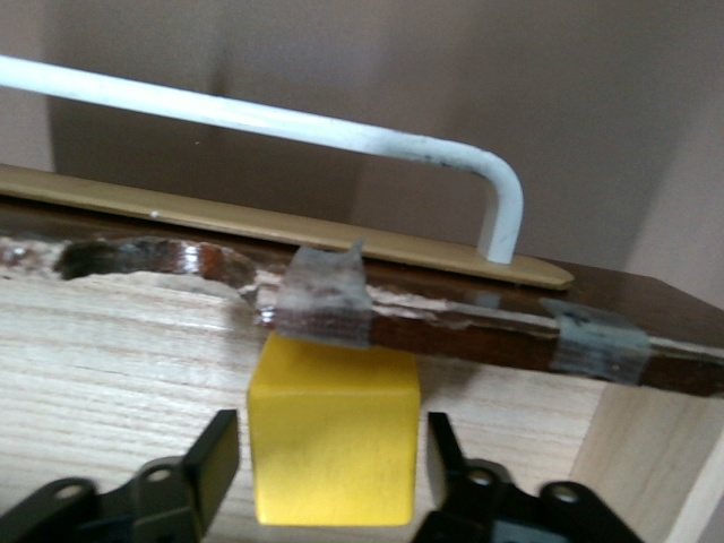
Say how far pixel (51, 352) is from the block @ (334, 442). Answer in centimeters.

12.6 centimeters or so.

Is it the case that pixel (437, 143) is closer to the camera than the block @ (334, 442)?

yep

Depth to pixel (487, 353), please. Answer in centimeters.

Around 9.7 centimeters.

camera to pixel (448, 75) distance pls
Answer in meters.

It's roughly 0.237 meters from the lens.

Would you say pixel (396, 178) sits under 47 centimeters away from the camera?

yep

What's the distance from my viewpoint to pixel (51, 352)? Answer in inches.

Depth: 6.8 inches.

